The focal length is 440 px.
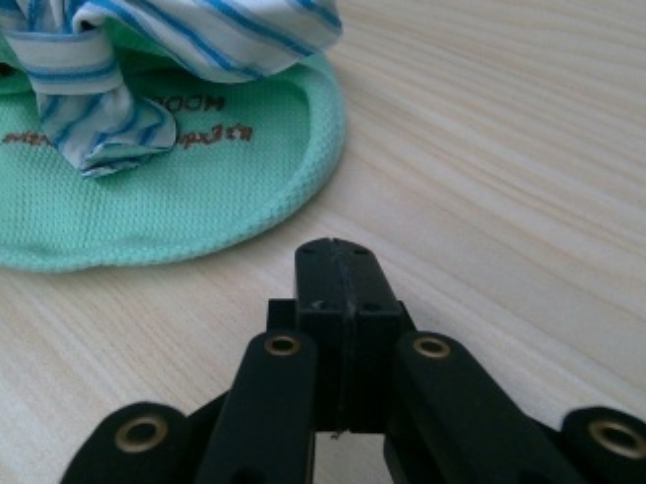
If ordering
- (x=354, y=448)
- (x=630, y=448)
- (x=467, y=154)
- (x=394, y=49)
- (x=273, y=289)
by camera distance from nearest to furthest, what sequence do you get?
(x=630, y=448)
(x=354, y=448)
(x=273, y=289)
(x=467, y=154)
(x=394, y=49)

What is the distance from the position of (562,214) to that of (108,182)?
0.159m

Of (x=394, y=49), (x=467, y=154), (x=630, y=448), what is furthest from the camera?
(x=394, y=49)

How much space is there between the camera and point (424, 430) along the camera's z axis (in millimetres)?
57

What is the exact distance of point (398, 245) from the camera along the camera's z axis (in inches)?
5.75

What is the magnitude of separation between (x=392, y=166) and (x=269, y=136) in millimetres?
47

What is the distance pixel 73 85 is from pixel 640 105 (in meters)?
0.202

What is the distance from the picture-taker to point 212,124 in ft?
0.548

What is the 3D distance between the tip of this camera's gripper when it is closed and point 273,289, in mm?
31

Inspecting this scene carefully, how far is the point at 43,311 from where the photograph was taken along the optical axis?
134 mm

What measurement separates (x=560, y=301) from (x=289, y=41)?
115 mm

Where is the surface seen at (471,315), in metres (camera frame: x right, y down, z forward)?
(0.044, 0.022, 0.135)

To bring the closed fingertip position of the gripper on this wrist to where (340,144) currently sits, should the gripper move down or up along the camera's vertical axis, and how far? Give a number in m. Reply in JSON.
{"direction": "up", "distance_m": 0.042}

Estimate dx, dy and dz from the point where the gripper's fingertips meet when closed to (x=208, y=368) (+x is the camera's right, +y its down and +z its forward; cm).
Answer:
(-3.3, 3.1, 1.4)

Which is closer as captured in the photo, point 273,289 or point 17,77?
point 273,289

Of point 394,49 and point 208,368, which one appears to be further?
point 394,49

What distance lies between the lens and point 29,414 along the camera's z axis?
0.119 metres

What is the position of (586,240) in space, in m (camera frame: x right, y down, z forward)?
(0.083, 0.000, 0.146)

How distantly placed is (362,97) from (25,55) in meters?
0.118

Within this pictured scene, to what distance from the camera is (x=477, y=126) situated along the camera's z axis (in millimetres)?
170

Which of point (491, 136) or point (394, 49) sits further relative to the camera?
point (394, 49)

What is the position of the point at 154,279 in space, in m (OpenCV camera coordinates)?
(-0.055, 0.012, 0.139)

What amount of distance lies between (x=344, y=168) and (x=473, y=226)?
0.049m

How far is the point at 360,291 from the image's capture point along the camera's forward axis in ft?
0.258

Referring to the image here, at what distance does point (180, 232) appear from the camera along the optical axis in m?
0.147

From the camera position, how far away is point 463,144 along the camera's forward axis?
0.544 ft

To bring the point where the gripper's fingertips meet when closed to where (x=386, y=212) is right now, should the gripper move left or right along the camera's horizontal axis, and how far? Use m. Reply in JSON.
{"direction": "right", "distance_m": 0.022}
